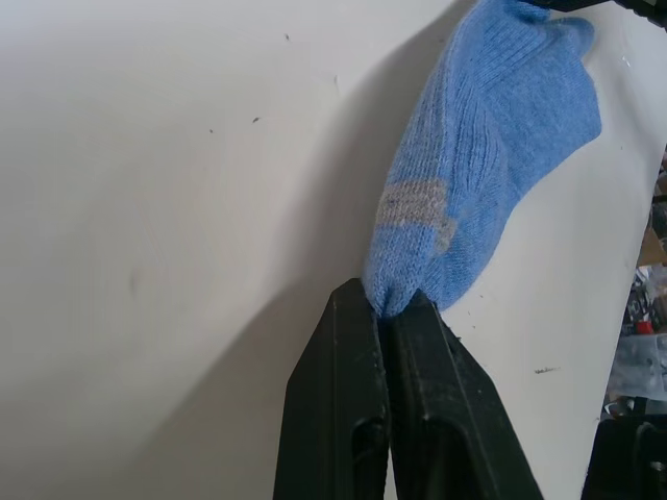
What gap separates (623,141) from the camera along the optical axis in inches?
10.53

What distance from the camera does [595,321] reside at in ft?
0.61

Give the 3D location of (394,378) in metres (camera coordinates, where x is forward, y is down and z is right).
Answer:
(0.067, 0.021, 0.010)

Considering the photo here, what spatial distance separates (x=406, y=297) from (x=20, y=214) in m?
0.07

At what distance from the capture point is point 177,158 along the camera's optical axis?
0.08 meters

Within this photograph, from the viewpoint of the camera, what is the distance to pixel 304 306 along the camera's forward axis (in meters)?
0.09

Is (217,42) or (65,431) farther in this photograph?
(217,42)

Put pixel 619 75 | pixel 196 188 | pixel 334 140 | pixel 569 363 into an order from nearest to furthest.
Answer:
pixel 196 188 → pixel 334 140 → pixel 569 363 → pixel 619 75

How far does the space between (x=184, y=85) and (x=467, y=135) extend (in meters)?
0.07

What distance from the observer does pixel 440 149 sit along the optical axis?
10.1 centimetres

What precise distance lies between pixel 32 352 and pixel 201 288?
2.8 centimetres

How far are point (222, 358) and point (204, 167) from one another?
0.127ft

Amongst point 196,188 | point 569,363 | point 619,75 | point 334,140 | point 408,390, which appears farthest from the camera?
point 619,75

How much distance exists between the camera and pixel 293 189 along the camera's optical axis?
0.10 metres

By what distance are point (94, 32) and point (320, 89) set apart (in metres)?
0.05

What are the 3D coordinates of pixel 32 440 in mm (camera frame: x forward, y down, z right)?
(61, 28, -44)

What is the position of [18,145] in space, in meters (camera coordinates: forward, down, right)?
(0.067, -0.017, -0.051)

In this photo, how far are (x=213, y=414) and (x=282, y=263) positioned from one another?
33 mm

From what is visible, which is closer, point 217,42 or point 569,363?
point 217,42

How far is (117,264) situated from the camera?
0.236ft

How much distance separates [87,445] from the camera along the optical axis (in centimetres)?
6.4

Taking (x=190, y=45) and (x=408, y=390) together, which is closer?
(x=408, y=390)

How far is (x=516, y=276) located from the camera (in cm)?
14.9
